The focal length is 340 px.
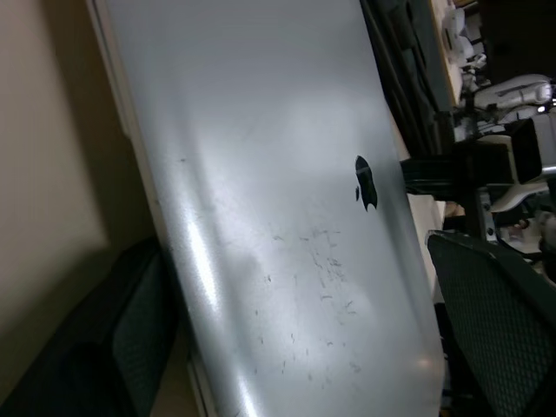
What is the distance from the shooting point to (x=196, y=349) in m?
0.074

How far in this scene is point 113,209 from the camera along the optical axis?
0.089 metres

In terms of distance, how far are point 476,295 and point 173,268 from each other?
67 mm

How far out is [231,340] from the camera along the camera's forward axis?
77 millimetres

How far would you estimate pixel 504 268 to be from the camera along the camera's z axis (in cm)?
6.9

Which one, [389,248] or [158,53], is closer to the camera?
[158,53]

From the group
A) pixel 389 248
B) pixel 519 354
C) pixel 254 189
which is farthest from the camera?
pixel 389 248

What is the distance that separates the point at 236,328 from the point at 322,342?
0.034m

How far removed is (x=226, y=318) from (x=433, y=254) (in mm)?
60

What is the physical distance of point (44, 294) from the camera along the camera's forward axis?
0.240 ft

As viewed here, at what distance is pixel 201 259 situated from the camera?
0.244ft

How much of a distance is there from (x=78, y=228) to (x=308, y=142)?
73 millimetres

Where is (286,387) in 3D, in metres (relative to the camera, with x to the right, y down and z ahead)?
(0.002, 0.045, 0.087)

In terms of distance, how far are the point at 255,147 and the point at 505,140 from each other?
23.0 cm

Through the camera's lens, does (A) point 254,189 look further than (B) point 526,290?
Yes

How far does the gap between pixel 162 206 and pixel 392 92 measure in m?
0.317

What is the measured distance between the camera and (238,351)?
7.8 cm

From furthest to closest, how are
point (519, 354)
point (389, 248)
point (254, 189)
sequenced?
point (389, 248) → point (254, 189) → point (519, 354)

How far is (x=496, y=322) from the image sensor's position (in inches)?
2.72

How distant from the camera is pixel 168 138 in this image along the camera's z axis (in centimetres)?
7.3

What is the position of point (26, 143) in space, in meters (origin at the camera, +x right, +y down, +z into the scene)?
(-0.056, -0.015, 0.075)

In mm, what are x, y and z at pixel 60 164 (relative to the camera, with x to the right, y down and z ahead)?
(-52, -11, 80)

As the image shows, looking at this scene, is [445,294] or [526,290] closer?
[526,290]
